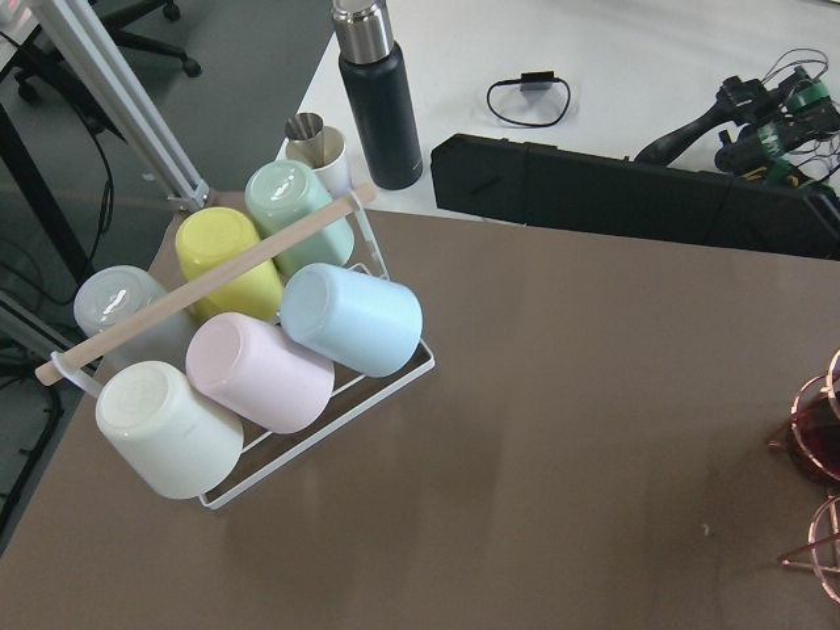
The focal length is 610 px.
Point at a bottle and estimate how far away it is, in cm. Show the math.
Pixel: (372, 64)
Edges: (349, 98), (407, 86)
Span in the image = √((407 - 349)² + (98 - 86)²) = 59 px
Real span ≈ 6.6 cm
Depth = focal length × real span / span in the image = 610 × 6.6 / 59 = 68.2 cm
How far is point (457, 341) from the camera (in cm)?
57.1
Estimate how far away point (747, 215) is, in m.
0.64
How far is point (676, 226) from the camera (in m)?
0.66
